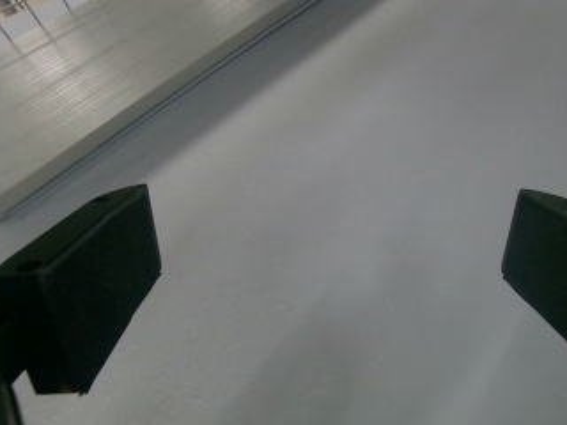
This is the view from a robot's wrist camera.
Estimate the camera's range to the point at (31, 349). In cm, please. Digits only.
7.0
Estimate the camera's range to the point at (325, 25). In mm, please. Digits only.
275
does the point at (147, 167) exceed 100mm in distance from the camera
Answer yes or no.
yes
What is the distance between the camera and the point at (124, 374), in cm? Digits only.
15.1
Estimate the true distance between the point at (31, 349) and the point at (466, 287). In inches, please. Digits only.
5.6
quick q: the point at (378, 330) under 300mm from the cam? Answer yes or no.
yes
